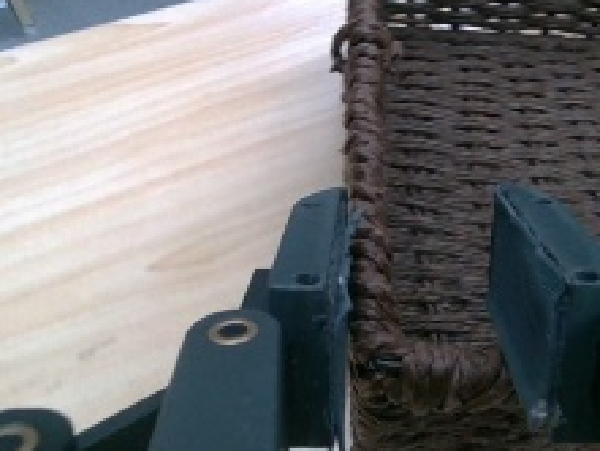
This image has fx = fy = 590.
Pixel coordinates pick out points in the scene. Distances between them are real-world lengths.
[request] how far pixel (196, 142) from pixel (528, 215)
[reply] 22.5 centimeters
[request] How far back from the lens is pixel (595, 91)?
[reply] It's 28.4 centimeters away.
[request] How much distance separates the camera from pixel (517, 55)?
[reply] 30.0 centimeters.
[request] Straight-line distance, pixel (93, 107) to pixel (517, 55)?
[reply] Around 22.4 centimeters.
